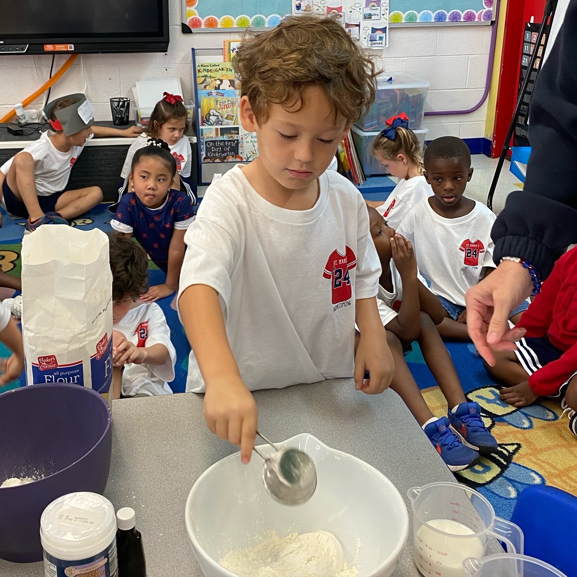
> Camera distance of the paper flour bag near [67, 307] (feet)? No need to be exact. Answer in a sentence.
I'd estimate 5 feet.
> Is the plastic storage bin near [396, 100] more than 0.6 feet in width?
yes
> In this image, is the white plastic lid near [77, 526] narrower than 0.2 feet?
no
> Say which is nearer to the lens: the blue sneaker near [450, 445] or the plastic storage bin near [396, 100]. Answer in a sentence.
I'd say the blue sneaker.
